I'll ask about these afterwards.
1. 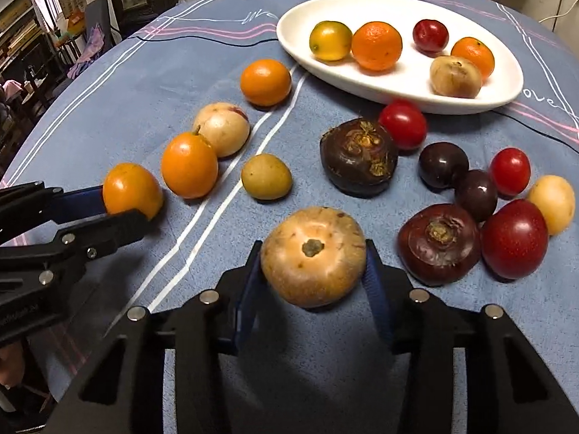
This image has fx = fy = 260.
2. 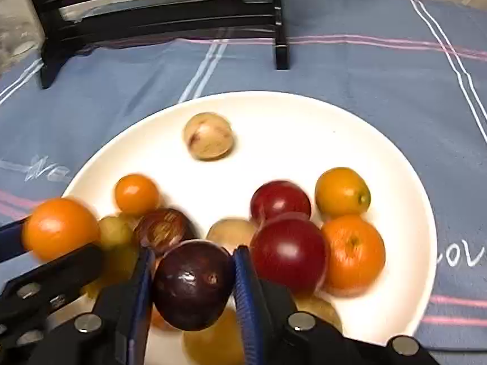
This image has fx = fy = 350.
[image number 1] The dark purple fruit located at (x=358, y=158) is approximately 4.2 cm in width.
